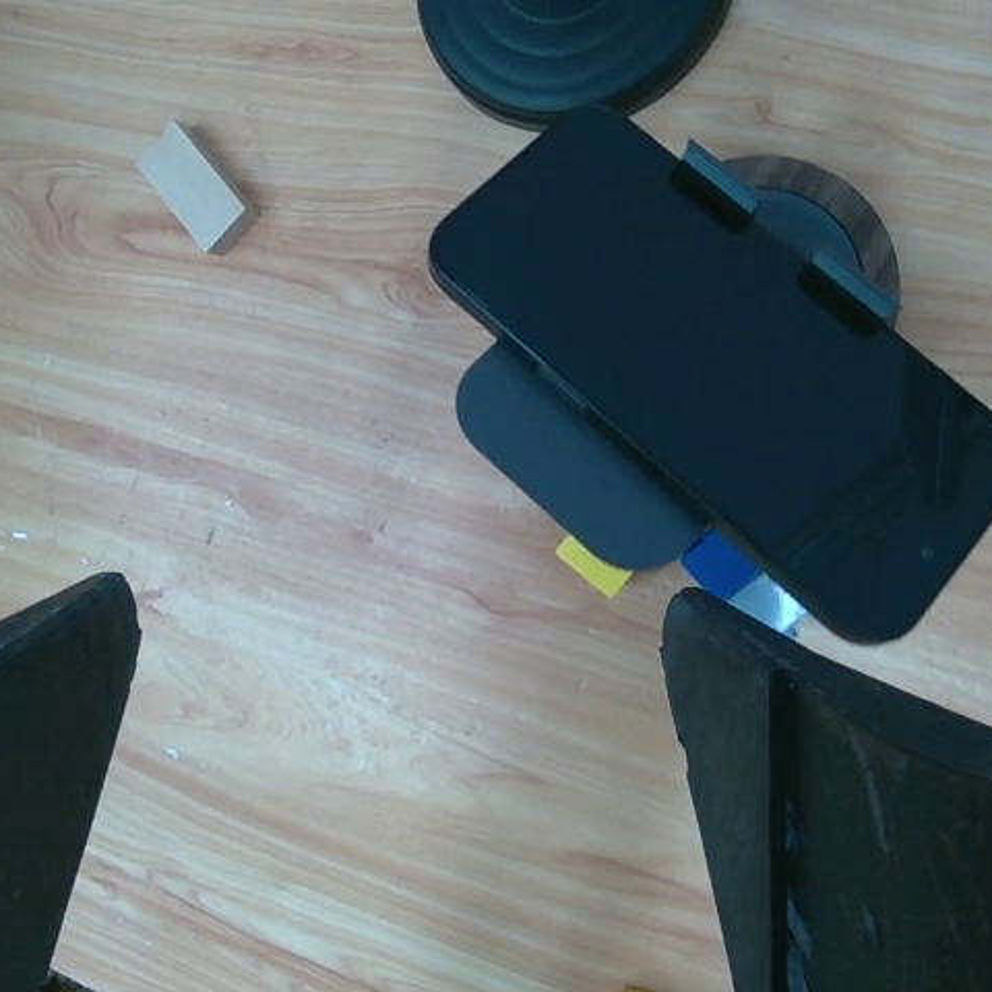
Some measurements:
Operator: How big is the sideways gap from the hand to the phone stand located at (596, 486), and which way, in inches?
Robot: With respect to the gripper tips, the lateral displacement of the phone stand located at (596, 486) is 1.8 in right.
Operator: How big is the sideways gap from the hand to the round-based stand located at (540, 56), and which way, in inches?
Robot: With respect to the gripper tips, the lateral displacement of the round-based stand located at (540, 56) is 1.7 in right.
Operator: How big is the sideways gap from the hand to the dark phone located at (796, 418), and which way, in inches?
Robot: With respect to the gripper tips, the lateral displacement of the dark phone located at (796, 418) is 3.7 in right.
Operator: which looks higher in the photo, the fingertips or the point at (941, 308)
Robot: In the photo, the point at (941, 308) appears higher than the fingertips.
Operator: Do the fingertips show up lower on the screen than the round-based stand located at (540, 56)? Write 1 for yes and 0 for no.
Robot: 1.
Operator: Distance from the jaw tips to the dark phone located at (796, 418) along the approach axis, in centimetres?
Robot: The approach depth from the fingertips to the dark phone located at (796, 418) is about 6.7 cm.
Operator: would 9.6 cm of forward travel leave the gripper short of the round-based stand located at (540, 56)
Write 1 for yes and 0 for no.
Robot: 1
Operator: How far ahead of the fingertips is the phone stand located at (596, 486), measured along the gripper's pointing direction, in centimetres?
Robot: In the gripper's forward direction, the gap from the tips to the phone stand located at (596, 486) measures 5.3 cm.
